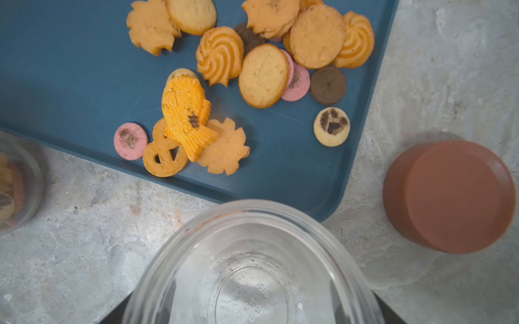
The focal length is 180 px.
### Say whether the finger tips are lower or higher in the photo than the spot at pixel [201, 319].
Higher.

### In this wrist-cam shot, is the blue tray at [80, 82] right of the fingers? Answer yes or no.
No.

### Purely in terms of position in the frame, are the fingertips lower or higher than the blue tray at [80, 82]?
Lower.

